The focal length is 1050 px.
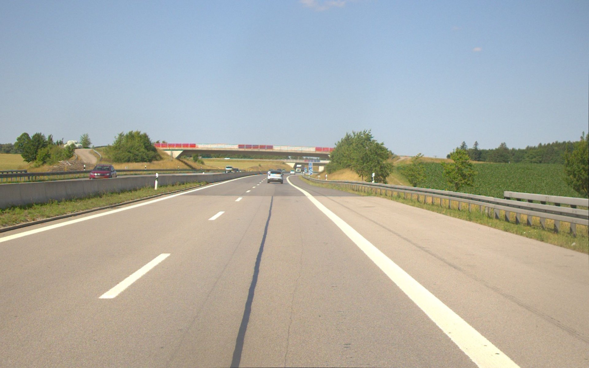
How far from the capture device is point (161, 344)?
29.0ft

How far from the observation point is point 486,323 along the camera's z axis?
1000 cm

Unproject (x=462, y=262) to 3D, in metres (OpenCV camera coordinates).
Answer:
(2.70, 1.30, 16.75)

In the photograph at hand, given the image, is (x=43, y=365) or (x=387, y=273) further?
(x=387, y=273)

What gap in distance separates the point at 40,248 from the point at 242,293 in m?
7.48

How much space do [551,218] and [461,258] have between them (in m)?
8.97

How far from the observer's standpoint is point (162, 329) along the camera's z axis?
9772mm

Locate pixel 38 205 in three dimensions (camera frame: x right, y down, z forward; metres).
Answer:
(-7.76, 0.75, 32.15)

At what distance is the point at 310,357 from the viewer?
8365mm

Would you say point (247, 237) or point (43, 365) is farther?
point (247, 237)

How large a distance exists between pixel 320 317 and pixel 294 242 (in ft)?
32.7

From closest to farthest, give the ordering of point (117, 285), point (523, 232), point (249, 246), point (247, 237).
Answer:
point (117, 285) < point (249, 246) < point (247, 237) < point (523, 232)

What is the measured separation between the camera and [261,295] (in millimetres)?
12305

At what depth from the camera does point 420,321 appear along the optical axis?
10462mm

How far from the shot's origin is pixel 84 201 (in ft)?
122

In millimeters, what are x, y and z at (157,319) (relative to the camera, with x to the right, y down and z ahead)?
(-1337, 1369, 10408)

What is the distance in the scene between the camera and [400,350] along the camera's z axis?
879 centimetres

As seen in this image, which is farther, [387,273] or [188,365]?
[387,273]

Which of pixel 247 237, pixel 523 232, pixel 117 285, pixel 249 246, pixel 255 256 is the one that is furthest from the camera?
pixel 523 232

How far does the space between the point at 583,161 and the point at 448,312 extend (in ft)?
231

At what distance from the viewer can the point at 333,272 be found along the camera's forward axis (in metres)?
15.1

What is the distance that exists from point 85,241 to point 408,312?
10.9m

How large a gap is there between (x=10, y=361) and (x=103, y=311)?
2.82 meters
